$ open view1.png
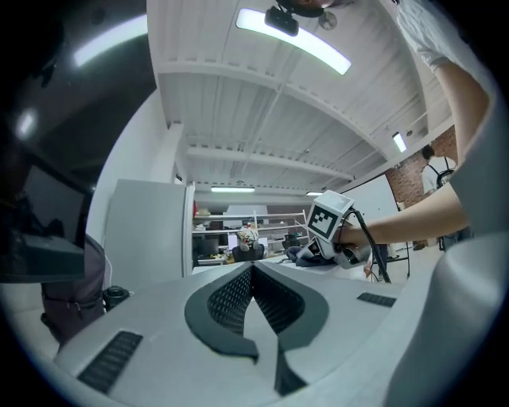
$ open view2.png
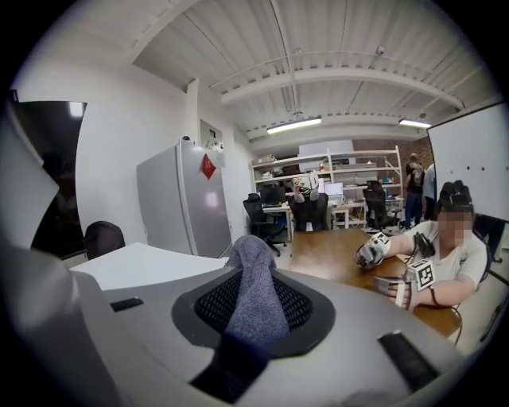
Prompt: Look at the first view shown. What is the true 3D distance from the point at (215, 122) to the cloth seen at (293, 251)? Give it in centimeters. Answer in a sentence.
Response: From the point at (215, 122) to the cloth seen at (293, 251) it is 214 centimetres.

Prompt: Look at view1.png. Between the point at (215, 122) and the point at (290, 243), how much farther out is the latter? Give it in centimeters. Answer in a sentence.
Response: The depth of the point at (290, 243) minus the depth of the point at (215, 122) comes out to 103 centimetres.

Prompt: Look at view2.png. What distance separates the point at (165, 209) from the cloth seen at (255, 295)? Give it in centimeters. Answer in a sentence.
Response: A string stretched from the point at (165, 209) to the cloth seen at (255, 295) would measure 84 centimetres.

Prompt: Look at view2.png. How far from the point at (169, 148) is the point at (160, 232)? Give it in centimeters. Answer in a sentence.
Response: The 3D distance between the point at (160, 232) and the point at (169, 148) comes to 57 centimetres.

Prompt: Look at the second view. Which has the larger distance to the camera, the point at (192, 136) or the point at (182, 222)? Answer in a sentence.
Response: Between the point at (182, 222) and the point at (192, 136), the one that lies farther from the camera is the point at (192, 136).

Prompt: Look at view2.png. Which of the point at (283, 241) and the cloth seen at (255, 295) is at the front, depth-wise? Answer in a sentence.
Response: Measured from the camera, the closer of the point at (283, 241) and the cloth seen at (255, 295) is the cloth seen at (255, 295).

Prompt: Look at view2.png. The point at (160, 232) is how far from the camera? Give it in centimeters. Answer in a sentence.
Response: In camera coordinates, the point at (160, 232) has a depth of 71 centimetres.

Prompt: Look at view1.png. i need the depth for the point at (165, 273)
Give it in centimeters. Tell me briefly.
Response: The point at (165, 273) is at a depth of 53 centimetres.

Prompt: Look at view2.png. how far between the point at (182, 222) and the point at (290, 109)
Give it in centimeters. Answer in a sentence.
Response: The distance of the point at (182, 222) from the point at (290, 109) is about 297 centimetres.

